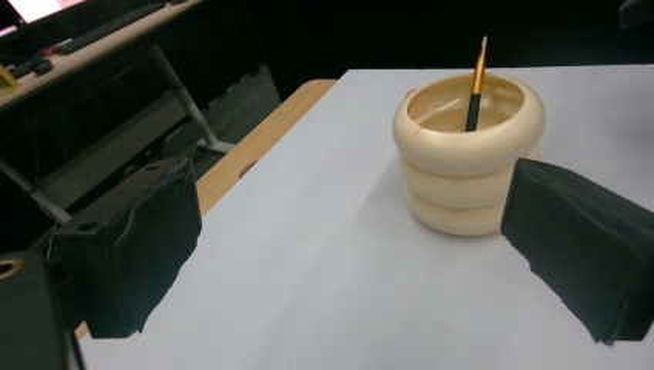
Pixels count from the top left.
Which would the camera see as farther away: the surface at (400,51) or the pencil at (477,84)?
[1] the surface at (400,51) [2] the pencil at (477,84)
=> 1
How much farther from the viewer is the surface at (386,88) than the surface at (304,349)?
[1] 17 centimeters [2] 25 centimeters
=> 2
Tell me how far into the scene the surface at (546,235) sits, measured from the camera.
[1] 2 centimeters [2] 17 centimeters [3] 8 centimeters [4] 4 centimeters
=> 3
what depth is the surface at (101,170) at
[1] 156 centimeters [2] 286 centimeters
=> 1
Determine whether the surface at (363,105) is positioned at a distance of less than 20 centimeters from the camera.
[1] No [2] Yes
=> 1
